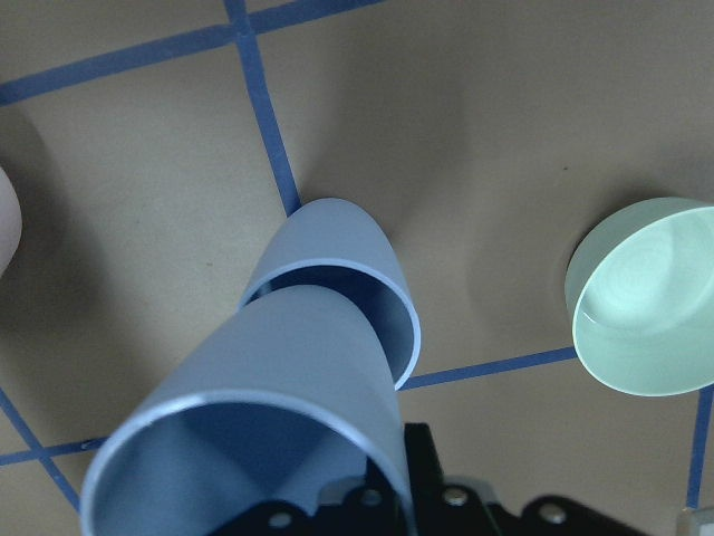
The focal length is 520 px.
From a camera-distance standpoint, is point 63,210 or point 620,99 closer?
point 620,99

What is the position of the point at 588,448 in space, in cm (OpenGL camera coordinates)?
(17.1, -13.4, -38.6)

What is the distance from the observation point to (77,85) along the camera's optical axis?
263mm

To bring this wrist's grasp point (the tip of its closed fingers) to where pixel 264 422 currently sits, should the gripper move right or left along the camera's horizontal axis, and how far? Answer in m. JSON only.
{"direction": "left", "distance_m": 0.047}

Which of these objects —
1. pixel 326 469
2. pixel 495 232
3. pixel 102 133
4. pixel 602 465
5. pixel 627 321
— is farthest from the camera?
pixel 602 465

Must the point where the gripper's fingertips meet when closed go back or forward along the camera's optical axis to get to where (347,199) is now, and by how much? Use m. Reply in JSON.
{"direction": "forward", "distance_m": 0.133}

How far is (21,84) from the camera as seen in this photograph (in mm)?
262

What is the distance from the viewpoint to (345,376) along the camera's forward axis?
0.135m

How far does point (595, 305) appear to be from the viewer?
0.324 m

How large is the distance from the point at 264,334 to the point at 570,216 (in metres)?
0.220

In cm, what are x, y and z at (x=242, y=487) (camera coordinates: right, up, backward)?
(-3.8, -7.2, -17.1)

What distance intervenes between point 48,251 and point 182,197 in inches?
3.56

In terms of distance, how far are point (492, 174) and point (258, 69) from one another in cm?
13.6

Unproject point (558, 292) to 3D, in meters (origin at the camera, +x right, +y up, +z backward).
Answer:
(0.124, -0.015, -0.323)

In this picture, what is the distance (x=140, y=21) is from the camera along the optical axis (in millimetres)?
250

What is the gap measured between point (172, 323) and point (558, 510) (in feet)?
0.909

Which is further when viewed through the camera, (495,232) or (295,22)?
(495,232)

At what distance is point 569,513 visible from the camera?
10.4 cm

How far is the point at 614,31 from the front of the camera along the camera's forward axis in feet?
0.835

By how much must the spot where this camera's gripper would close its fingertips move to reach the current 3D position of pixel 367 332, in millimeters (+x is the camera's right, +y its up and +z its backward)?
(-9, 35, -26)

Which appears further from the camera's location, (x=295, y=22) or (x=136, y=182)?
(x=136, y=182)

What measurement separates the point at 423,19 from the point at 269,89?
0.274ft

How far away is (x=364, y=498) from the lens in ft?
0.371

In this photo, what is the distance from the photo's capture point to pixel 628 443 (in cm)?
38.4

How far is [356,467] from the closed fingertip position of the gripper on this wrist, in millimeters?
21

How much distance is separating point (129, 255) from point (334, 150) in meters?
0.137

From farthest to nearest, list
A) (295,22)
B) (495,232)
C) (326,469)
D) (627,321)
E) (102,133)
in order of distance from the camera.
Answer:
(627,321) → (495,232) → (102,133) → (295,22) → (326,469)
